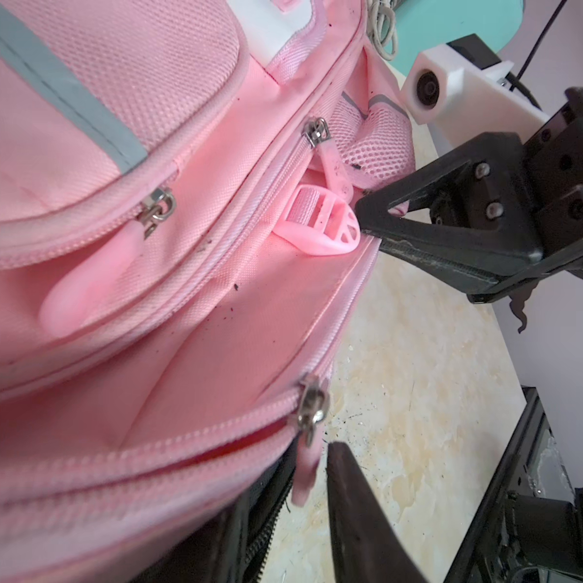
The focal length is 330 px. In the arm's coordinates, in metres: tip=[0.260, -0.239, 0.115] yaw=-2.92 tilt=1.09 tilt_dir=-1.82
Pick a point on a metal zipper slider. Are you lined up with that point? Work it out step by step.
Metal zipper slider: at (315, 399)
Spot straight below the gripper: (283, 465)
Offset right in the picture ≈ -0.005 m (as if seen from straight overhead; perspective puts the point's pixel right of the landing spot)
Offset up in the picture ≈ 0.015 m
Picture right, in the arm's axes = (cos(yaw), sin(yaw)) = (cos(-2.92), sin(-2.92)) = (-0.976, -0.220)
Picture up, in the arm's axes = (-sin(yaw), cos(yaw)) = (0.220, -0.976)
Move = offset right × picture right + offset up × picture up = -0.005 × (-0.976, -0.220) + 0.015 × (0.220, -0.976) = (0.008, -0.014) m
Goal = tip + move = (0.260, -0.239) + (0.008, -0.014) = (0.268, -0.253) m
Distance to move = √(0.008² + (-0.014)²) = 0.016 m
Lined up (within 0.02 m)? 0.016 < 0.02, so yes
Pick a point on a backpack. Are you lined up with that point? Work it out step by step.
Backpack: at (94, 258)
Spot straight below the gripper: (283, 465)
Offset right in the picture ≈ -0.060 m
Offset up in the picture ≈ 0.043 m
Picture right, in the arm's axes = (cos(yaw), sin(yaw)) = (cos(-2.92), sin(-2.92)) = (-0.976, -0.220)
Picture up, in the arm's axes = (-sin(yaw), cos(yaw)) = (0.220, -0.976)
Move = offset right × picture right + offset up × picture up = -0.060 × (-0.976, -0.220) + 0.043 × (0.220, -0.976) = (0.068, -0.029) m
Goal = tip + move = (0.260, -0.239) + (0.068, -0.029) = (0.328, -0.268) m
Distance to move = √(0.068² + (-0.029)²) = 0.074 m
Lined up (within 0.02 m)? 0.074 ≥ 0.02, so no
